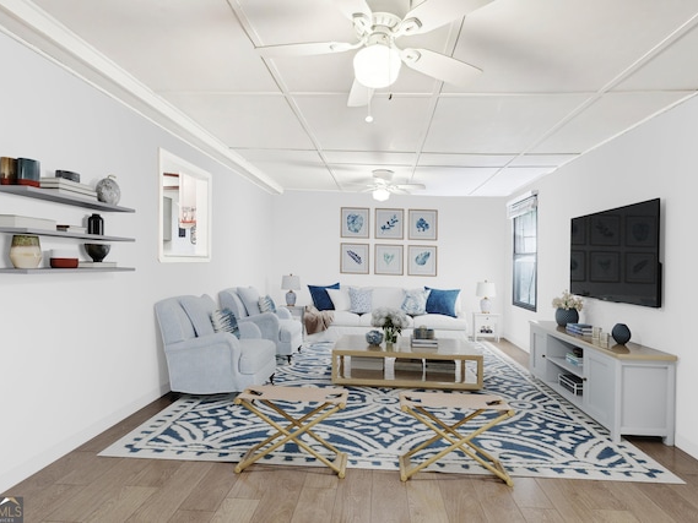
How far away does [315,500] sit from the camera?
273 centimetres

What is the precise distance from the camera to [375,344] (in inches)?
220

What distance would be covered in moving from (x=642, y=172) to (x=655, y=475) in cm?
243

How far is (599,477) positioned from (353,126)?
11.0 feet

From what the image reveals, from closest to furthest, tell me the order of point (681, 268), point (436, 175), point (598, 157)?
point (681, 268)
point (598, 157)
point (436, 175)

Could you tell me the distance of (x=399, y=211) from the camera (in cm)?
894

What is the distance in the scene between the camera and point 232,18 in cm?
266

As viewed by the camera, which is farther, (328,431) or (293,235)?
(293,235)

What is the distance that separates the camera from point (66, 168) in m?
3.25

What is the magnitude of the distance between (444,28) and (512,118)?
178 centimetres

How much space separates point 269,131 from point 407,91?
5.64 feet

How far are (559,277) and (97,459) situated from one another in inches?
203

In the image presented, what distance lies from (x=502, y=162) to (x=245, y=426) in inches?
166

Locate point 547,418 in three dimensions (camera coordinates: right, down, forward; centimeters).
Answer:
(168, 133, 427)

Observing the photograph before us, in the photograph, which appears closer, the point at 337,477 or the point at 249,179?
the point at 337,477

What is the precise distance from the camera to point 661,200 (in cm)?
396

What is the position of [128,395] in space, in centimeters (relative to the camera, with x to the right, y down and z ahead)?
(-181, 109, 404)

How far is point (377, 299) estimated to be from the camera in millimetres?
8295

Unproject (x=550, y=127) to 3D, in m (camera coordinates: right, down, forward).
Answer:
(1.83, -1.21, 4.57)

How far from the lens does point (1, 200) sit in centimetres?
267

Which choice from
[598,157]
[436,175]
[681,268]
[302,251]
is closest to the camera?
[681,268]

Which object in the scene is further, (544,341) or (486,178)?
(486,178)

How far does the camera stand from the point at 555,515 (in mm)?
2641
